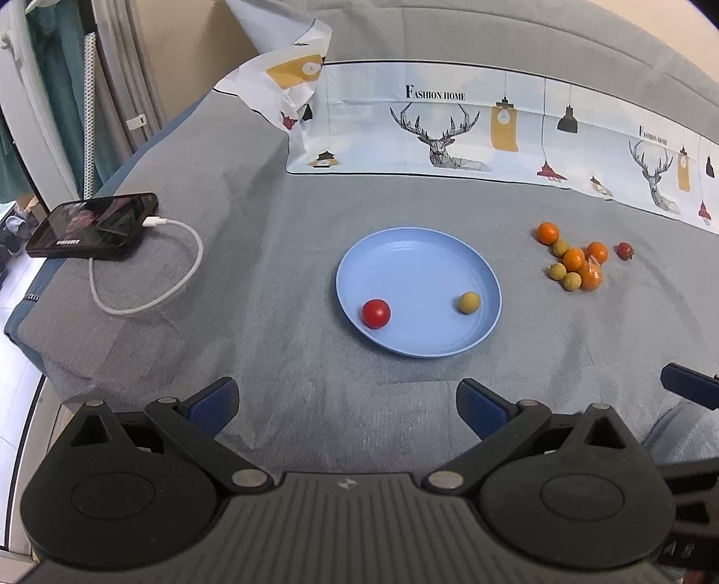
Can you tell how far point column 394, row 174 is from the camera (cm)?
=> 57.8 centimetres
What's the depth to point column 192, row 63 (cm)?
=> 69.1 centimetres
depth from camera for point column 139, row 323
In cm, please.
=> 21.9 centimetres
Please report the distance between the lens and point column 474, row 75. In cm, please.
=> 54.4 centimetres
So how far is point column 478, row 258 from point column 86, row 138 (cm)?
=> 77.4 centimetres
How far does point column 225, row 95 sit from point column 139, row 323 (cm)?
=> 41.1 centimetres
